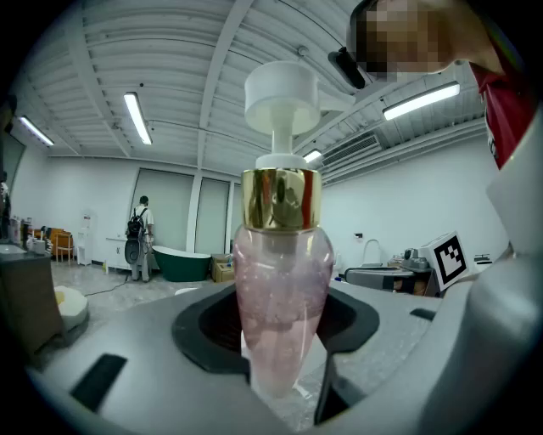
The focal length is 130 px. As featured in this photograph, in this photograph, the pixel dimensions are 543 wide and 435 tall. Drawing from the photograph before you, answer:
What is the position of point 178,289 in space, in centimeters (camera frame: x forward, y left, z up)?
(182.5, 171.0, -131.9)

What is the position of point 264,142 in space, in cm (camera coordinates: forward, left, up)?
(251.1, 19.2, 158.2)

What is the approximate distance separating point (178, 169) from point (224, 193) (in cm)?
145.8

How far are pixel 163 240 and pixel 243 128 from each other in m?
3.200

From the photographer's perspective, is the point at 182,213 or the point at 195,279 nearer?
the point at 195,279

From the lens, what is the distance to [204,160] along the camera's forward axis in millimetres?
3067

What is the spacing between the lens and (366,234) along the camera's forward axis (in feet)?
8.335

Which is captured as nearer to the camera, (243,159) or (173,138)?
(173,138)

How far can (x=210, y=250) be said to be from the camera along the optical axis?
10.656 ft

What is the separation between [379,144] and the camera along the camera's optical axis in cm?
186.0

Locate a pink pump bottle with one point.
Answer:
[280,280]

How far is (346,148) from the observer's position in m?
2.308

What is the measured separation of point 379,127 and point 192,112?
11.035 feet

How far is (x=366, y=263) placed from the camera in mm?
2303

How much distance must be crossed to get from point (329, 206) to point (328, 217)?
0.299 m

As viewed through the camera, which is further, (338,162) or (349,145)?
(338,162)

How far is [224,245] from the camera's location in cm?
345.4

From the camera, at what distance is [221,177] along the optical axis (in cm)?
355.0
